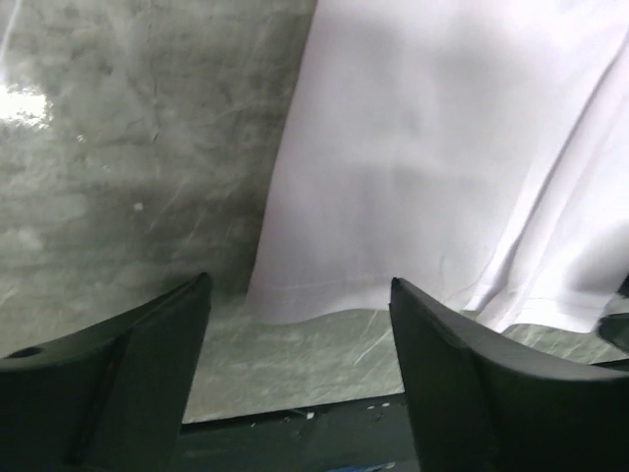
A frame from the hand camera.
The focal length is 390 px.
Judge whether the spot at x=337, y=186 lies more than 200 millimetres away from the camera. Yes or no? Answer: No.
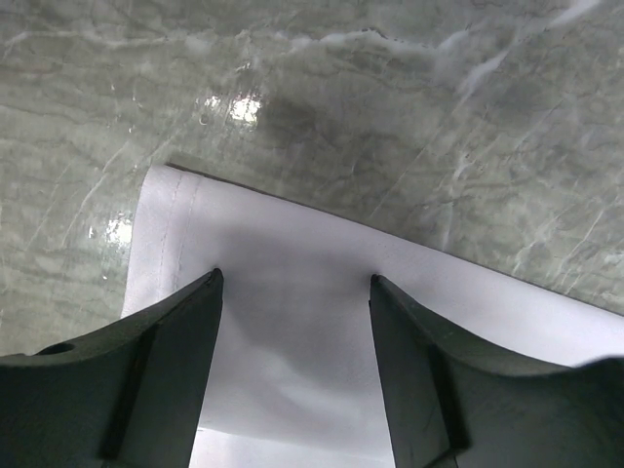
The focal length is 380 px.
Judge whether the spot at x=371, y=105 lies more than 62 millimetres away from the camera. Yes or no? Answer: Yes.
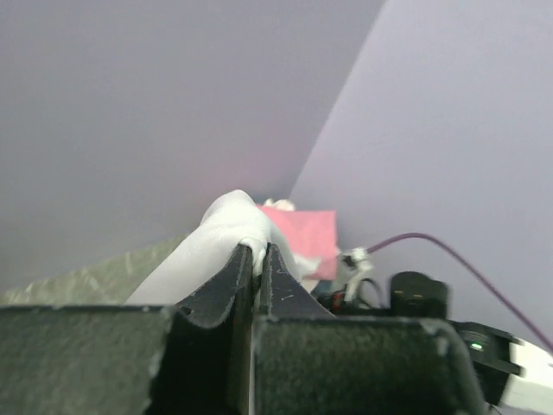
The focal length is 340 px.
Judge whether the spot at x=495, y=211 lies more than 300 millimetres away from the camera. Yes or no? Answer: Yes.
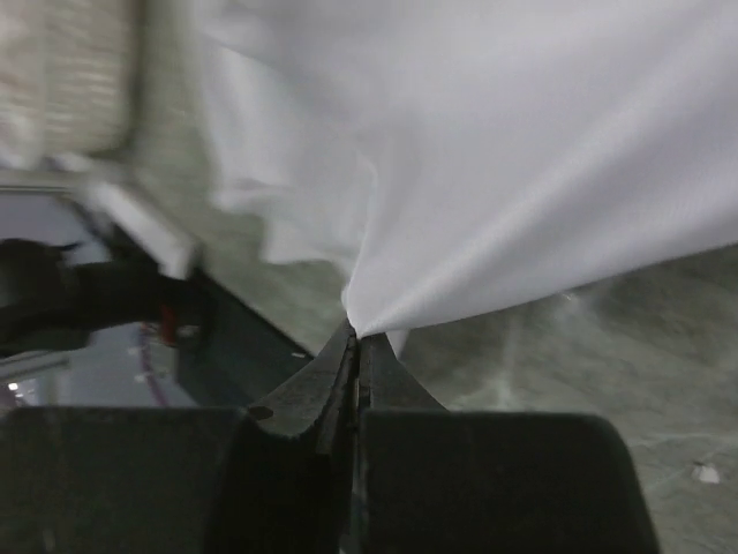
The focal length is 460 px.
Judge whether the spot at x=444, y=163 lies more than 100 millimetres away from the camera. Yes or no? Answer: Yes.
